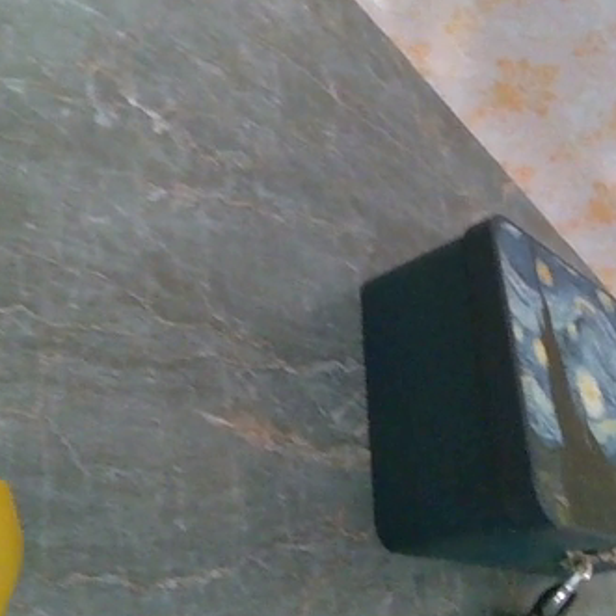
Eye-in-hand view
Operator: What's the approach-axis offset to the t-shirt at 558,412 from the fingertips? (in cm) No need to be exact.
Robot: no t-shirt in view
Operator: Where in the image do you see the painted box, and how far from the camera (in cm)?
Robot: 516,410, 26 centimetres
